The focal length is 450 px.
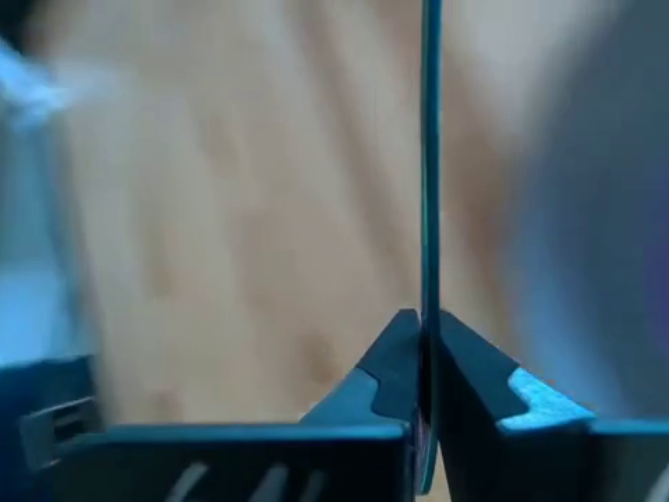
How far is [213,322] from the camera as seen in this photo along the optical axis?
32.7 centimetres

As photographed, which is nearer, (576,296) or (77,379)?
(576,296)

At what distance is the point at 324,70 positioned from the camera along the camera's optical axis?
0.917ft

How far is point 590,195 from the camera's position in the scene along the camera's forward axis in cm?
18.0

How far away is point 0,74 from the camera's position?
482 millimetres

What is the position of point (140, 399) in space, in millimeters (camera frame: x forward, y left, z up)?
(379, 155, -119)

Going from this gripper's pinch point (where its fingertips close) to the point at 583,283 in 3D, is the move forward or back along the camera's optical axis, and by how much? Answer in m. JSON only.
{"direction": "forward", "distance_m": 0.074}

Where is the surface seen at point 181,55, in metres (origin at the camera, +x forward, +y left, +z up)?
(0.368, 0.118, 0.153)

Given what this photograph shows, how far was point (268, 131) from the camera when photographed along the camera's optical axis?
1.009 ft

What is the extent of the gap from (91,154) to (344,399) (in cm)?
45.3

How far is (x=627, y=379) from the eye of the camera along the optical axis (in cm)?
17.1

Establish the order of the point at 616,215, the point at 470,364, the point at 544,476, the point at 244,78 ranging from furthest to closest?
the point at 244,78, the point at 616,215, the point at 470,364, the point at 544,476

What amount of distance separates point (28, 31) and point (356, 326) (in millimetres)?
506

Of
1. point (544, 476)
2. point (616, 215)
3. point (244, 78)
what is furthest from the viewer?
point (244, 78)

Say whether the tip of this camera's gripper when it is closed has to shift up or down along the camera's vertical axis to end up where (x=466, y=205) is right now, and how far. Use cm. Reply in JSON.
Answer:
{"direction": "up", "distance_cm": 4.1}

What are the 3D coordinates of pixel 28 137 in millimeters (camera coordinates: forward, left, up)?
(505, 317, 118)

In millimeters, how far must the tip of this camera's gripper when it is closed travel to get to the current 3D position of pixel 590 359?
115

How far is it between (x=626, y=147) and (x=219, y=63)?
0.280 m

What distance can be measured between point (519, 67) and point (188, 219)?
25.6cm

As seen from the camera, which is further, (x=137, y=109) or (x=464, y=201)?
(x=137, y=109)

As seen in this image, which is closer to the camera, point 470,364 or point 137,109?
point 470,364

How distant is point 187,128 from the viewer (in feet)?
1.187

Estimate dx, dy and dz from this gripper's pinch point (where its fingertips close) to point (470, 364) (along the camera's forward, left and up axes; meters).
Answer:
(-0.033, -0.001, 0.000)

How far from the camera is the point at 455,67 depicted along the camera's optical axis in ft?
0.709

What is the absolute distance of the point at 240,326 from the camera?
12.23 inches

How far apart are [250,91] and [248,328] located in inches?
6.38

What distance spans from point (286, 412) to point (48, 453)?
0.224 meters
